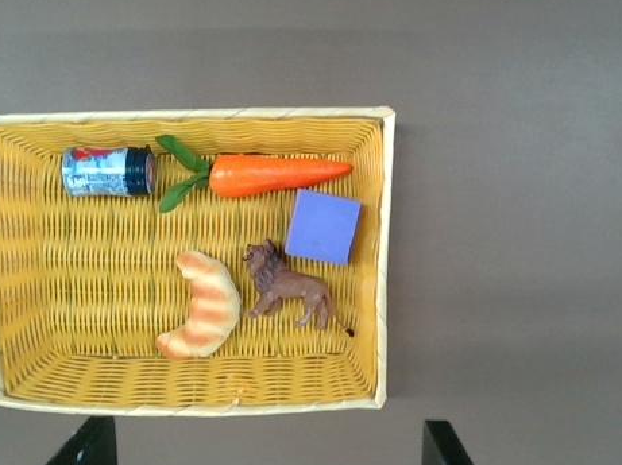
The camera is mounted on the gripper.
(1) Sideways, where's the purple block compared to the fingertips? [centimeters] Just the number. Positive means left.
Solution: -2.7
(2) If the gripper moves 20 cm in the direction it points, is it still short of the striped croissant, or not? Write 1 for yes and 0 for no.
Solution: 1
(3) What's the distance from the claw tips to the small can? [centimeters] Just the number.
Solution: 40.0
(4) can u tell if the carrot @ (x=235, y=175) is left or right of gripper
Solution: left
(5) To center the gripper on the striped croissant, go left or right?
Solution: left
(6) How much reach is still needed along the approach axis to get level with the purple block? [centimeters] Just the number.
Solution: 33.4
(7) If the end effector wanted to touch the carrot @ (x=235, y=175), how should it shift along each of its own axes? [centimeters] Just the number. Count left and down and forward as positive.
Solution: 5.8, -8.3, 35.9
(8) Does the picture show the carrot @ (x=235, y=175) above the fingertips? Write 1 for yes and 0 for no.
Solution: 1
